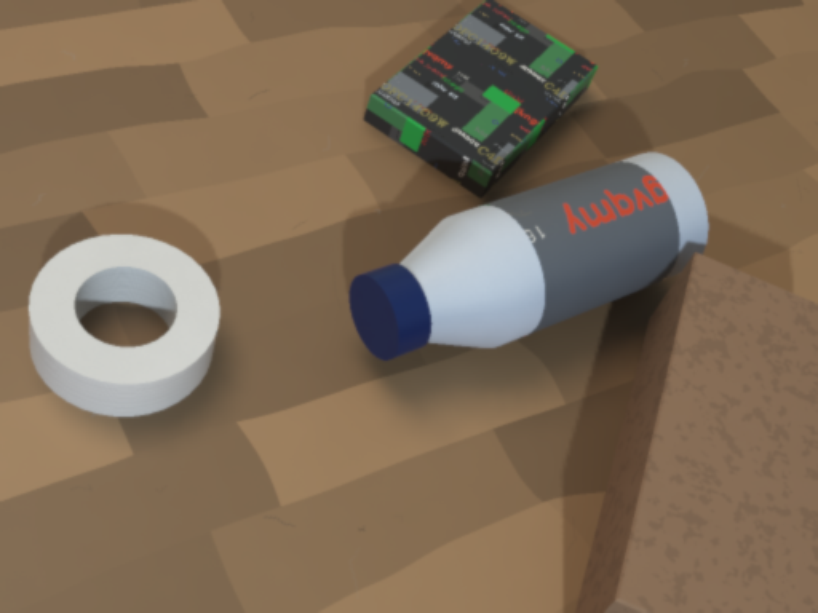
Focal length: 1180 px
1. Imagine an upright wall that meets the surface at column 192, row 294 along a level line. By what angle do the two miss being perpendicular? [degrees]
0
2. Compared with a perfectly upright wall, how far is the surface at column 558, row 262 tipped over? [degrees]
52
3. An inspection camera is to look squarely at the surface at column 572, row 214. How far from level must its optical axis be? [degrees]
87
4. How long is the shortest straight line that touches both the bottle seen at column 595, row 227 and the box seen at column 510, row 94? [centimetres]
2.4
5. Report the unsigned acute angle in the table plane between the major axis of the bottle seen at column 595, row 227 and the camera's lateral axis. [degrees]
32
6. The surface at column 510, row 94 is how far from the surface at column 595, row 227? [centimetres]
10.3
